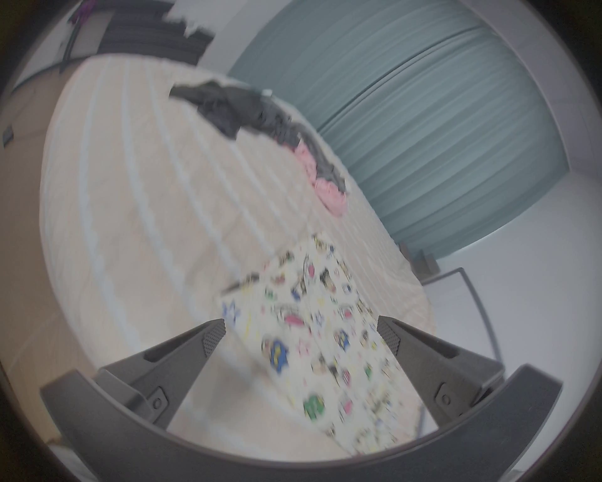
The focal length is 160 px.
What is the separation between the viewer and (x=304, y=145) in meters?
0.57

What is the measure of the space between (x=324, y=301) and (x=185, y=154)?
39.4cm

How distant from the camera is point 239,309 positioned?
0.602 ft

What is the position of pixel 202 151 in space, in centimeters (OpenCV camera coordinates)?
(-19.7, -17.9, 27.0)

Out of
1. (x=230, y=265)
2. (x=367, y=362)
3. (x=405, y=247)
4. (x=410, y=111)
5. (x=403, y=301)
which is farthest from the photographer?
(x=405, y=247)

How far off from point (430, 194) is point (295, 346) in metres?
1.63

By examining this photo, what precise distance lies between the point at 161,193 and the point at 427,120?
1740 millimetres

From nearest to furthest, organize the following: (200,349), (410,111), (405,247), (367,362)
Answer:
(200,349)
(367,362)
(410,111)
(405,247)

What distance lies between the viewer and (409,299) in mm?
691

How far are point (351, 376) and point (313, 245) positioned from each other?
11.92 inches

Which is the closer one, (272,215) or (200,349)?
(200,349)

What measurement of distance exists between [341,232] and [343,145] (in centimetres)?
118.9

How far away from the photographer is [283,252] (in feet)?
0.98

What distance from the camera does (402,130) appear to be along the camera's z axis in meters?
1.07

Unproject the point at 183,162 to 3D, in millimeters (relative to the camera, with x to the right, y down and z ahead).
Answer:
(-204, -138, 230)

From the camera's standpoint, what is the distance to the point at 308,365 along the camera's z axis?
0.707ft

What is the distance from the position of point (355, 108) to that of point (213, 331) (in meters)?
1.70

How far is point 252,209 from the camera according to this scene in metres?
0.30

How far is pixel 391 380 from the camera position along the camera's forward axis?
0.34m

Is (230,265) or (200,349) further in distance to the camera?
(230,265)

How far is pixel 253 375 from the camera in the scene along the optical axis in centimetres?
16.4

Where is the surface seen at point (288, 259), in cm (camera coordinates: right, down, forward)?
(-2.1, 3.4, 29.0)

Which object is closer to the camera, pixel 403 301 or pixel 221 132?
pixel 221 132
